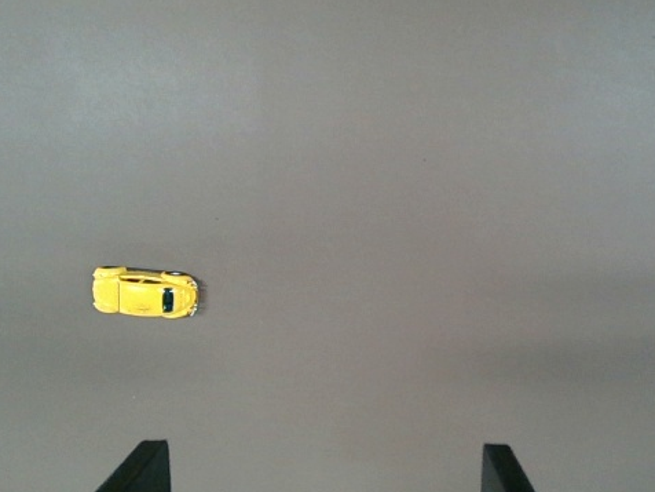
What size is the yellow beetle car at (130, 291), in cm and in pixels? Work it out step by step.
Physical size ≈ 10.4 cm
Opposite edges: (92, 287), (198, 298)
Size in the image = sqrt((198 - 92)^2 + (298 - 287)^2) = 107 px
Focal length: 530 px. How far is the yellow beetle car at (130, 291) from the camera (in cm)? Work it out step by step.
Distance from the camera = focal length * physical size / size in the image = 530 * 10.4 / 107 = 51.5 cm
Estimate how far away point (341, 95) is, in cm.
51.6
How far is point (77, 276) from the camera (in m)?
0.56
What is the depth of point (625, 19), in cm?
49.6
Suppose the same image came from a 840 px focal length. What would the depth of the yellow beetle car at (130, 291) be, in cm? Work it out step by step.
Distance from the camera = focal length * physical size / size in the image = 840 * 10.4 / 107 = 81.6 cm
